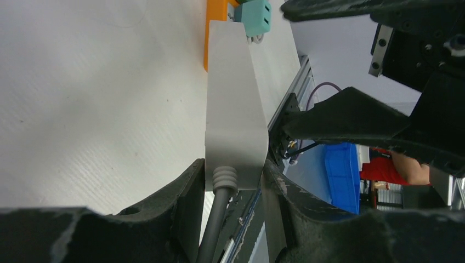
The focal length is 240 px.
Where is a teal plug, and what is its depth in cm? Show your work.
Location: (252, 13)
Opposite edges: (234, 18), (270, 18)
Apparent size = 270 - 234 = 36 px
Real size ~ 4.9 cm
Distance from the camera = focal length * real size / apparent size = 240 * 4.9 / 36 = 32.7 cm
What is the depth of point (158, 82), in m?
0.256
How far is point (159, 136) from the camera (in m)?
0.256
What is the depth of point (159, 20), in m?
0.260
